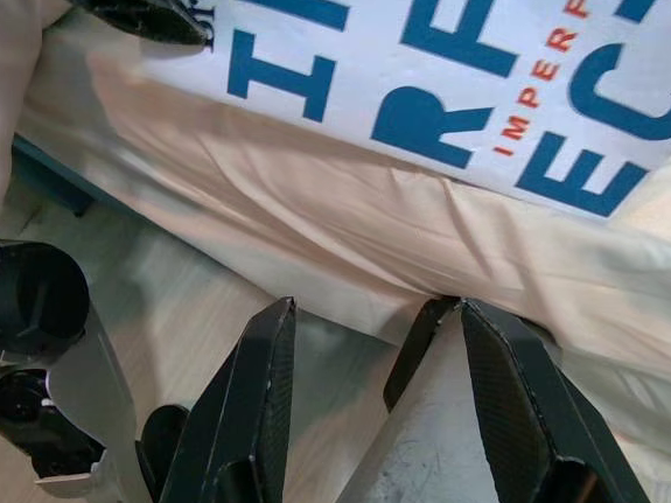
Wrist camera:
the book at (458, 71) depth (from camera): 16.1 centimetres
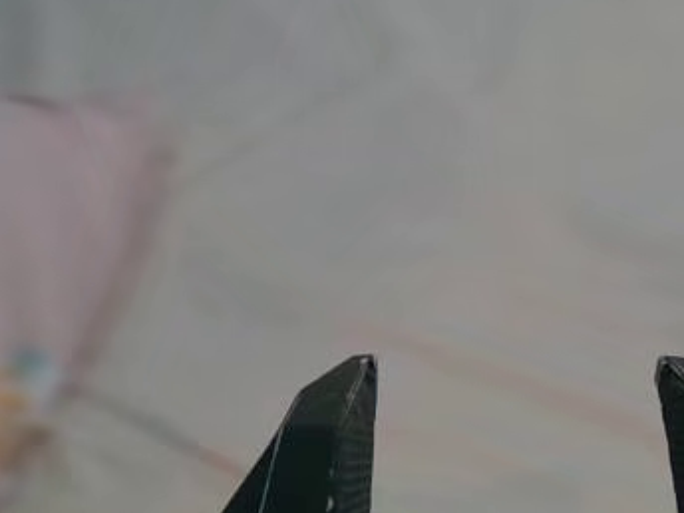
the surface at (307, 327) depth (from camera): 52.7 centimetres
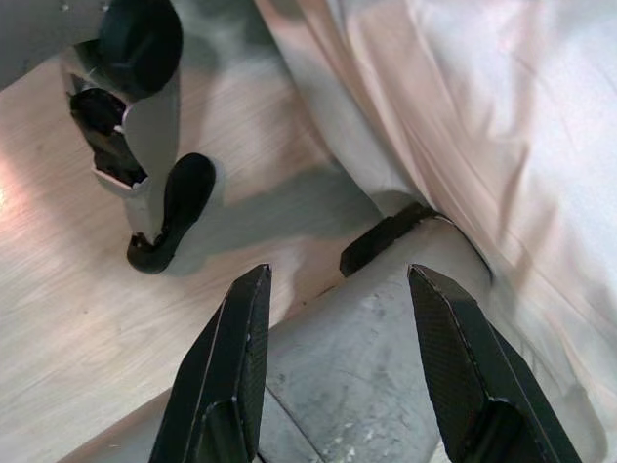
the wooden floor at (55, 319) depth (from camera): 61.1 centimetres
